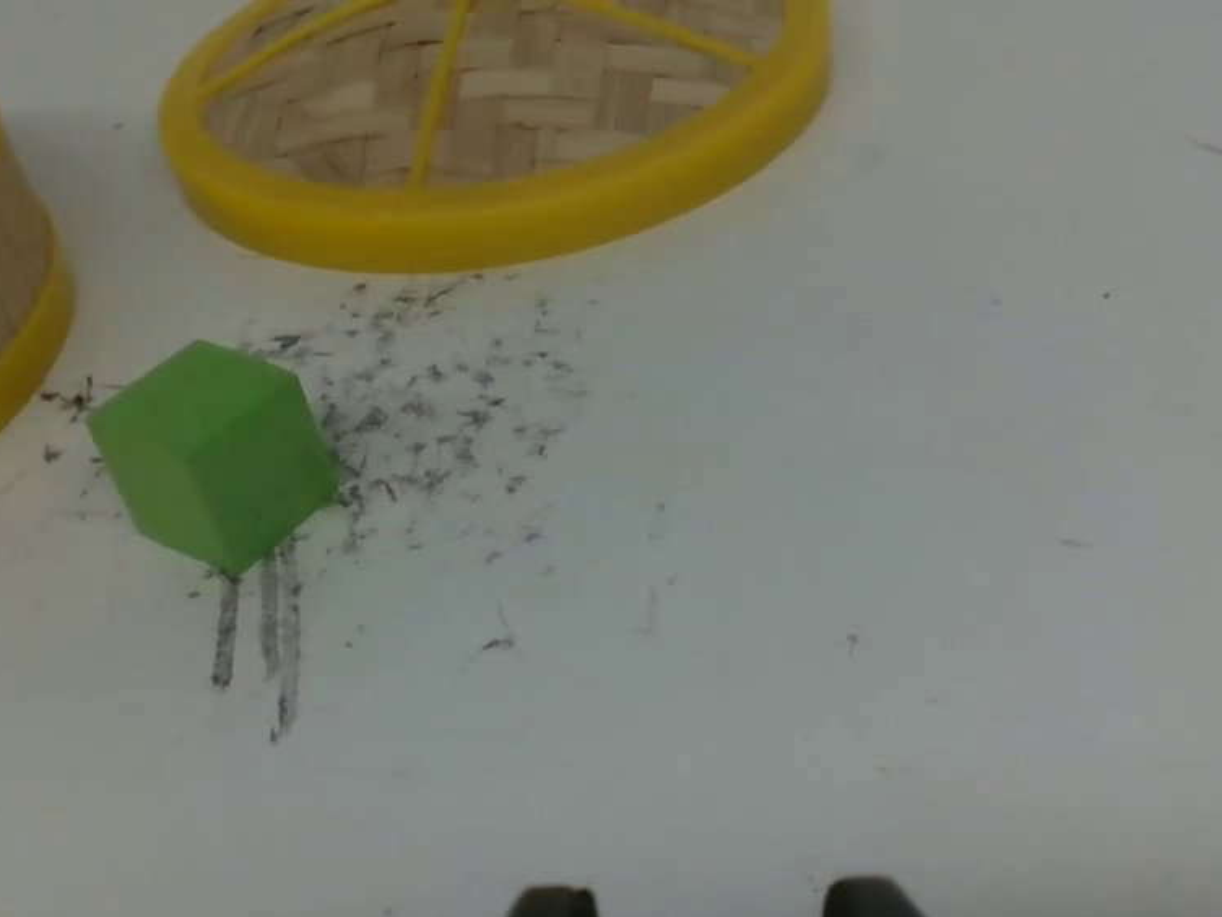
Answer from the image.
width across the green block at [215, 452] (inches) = 1.9
